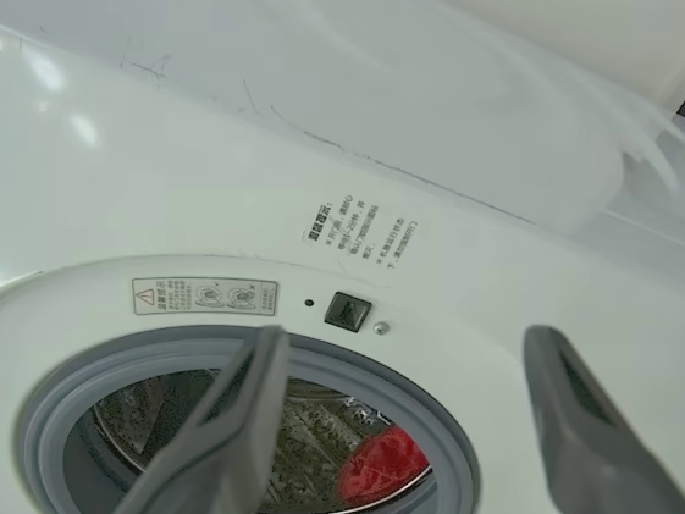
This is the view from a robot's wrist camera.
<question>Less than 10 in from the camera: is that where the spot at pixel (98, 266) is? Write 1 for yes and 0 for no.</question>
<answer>0</answer>
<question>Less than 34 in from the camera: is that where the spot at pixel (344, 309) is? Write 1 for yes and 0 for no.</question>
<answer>1</answer>
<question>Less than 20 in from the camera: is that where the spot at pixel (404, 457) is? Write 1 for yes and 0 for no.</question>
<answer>0</answer>
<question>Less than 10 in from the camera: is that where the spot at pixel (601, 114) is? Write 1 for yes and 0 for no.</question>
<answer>0</answer>
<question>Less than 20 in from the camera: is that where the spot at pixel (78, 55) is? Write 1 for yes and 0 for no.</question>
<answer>1</answer>
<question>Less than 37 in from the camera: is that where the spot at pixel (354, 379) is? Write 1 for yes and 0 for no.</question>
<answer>1</answer>
